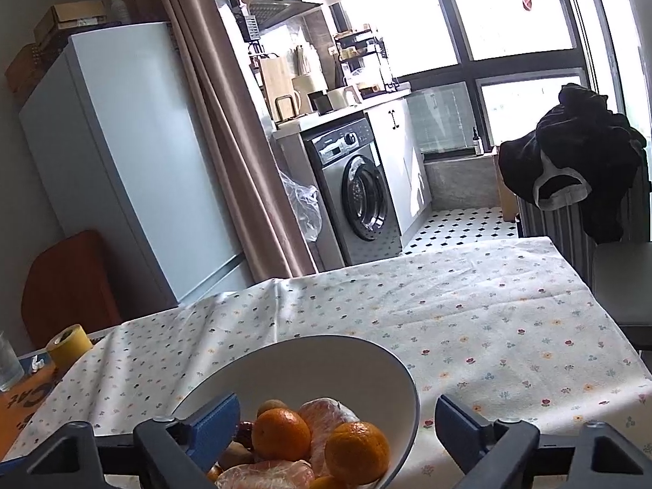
Confirm or deny: the orange at (355, 449) is wider than 2in. -> no
Which object lies further away from the lens, the orange at (355, 449) or the bowl? -> the bowl
need distance the bowl at (349, 371) to the yellow tape roll at (70, 344)
Answer in inches. -> 19.9in
